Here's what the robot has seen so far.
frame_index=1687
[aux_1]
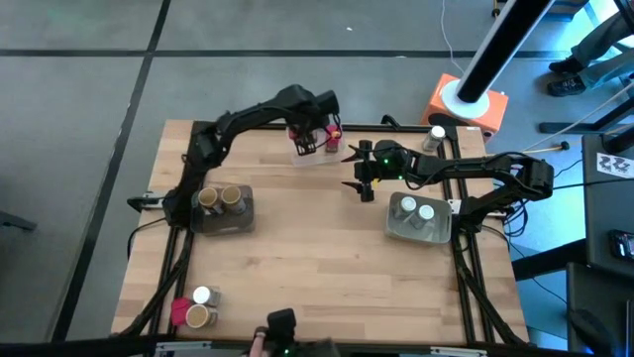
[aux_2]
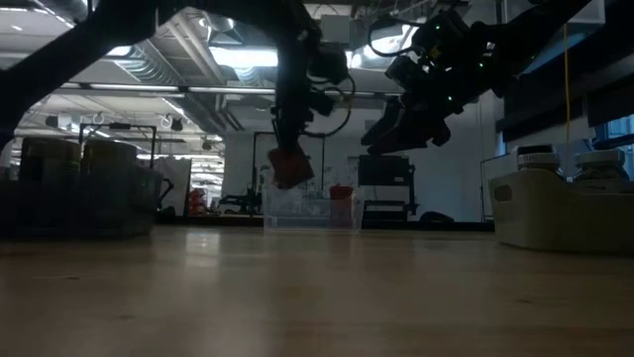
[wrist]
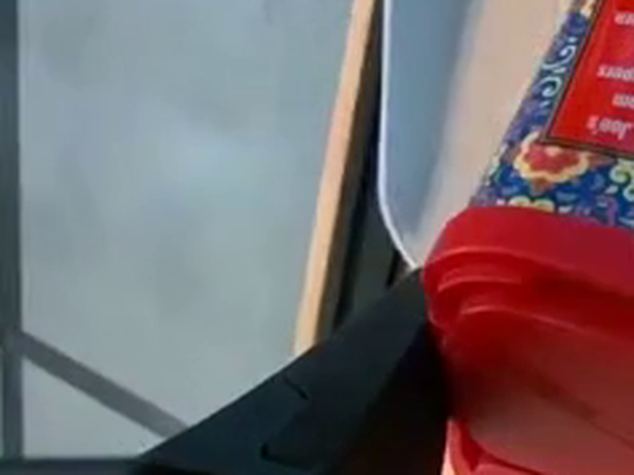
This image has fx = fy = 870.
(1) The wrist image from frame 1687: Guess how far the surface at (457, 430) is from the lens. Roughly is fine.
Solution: About 4 inches
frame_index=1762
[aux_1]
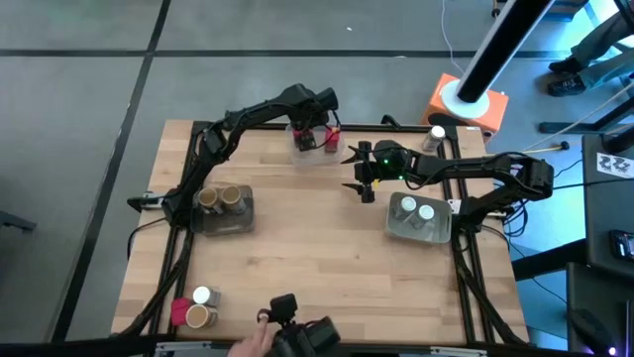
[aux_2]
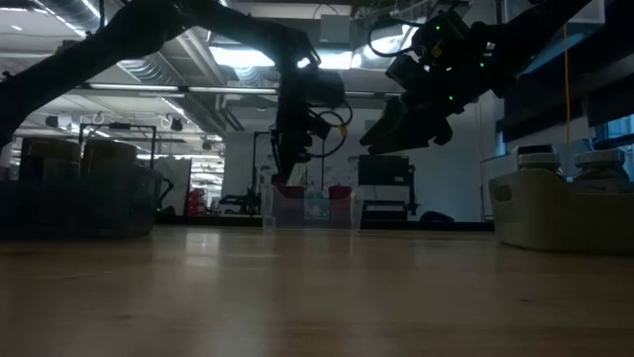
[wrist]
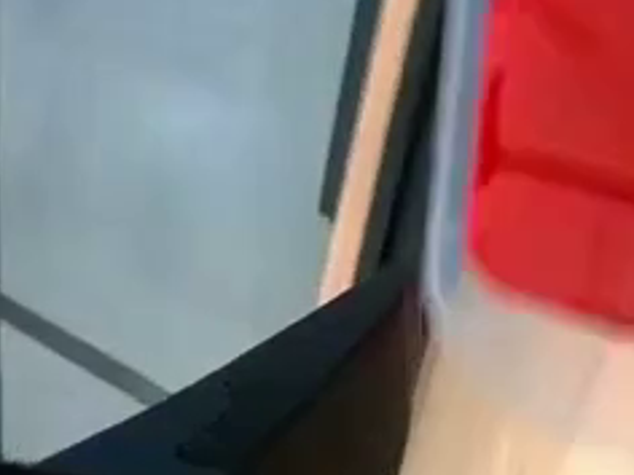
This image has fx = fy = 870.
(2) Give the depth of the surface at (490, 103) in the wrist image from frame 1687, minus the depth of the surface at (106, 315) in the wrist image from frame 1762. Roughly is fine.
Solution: -60 inches
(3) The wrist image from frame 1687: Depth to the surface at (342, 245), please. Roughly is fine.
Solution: About 12 inches
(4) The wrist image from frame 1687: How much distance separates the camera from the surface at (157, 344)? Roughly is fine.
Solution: About 69 inches
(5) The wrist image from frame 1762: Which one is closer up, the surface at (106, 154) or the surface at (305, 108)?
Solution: The surface at (305, 108)
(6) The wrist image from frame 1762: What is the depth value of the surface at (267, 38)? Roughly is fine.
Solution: About 51 inches
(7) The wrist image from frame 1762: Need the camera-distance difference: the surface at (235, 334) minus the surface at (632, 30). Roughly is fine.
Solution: About 58 inches
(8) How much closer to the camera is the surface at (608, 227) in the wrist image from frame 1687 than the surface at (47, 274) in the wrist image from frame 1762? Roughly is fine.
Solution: 69 inches
